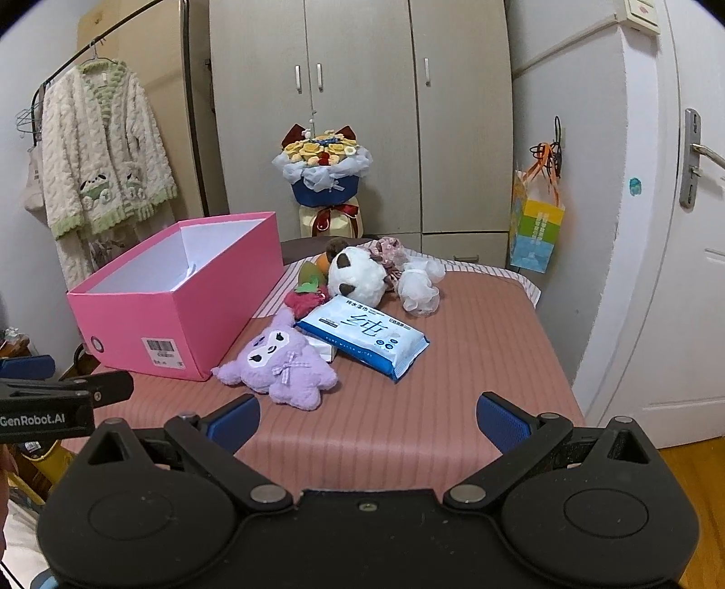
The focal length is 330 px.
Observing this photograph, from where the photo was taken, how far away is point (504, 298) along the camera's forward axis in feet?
1.53

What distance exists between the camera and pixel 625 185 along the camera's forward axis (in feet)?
1.54

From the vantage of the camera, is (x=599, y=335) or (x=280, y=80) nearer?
(x=599, y=335)

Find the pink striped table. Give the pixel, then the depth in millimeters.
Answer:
[453, 362], 349 millimeters

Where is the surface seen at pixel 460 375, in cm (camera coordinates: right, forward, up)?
(9.5, 33.0, -5.5)

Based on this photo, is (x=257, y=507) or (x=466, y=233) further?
(x=466, y=233)

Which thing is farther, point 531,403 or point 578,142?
point 578,142

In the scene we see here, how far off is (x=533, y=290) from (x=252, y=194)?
99.0 centimetres

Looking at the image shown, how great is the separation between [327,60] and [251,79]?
27.0 centimetres

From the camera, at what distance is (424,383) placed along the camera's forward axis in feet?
1.06

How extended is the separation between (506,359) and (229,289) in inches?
12.94

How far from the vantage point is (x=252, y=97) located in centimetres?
92.8

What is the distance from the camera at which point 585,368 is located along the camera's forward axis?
70.0 cm

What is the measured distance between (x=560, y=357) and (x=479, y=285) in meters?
0.48

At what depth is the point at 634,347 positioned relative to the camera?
2.091 feet

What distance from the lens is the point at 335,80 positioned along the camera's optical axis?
912mm

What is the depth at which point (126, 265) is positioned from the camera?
1.349ft

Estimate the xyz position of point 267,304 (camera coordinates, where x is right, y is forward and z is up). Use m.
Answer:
(-0.143, 0.477, 0.023)

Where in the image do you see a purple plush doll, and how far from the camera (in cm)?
[279,364], 30.8 cm
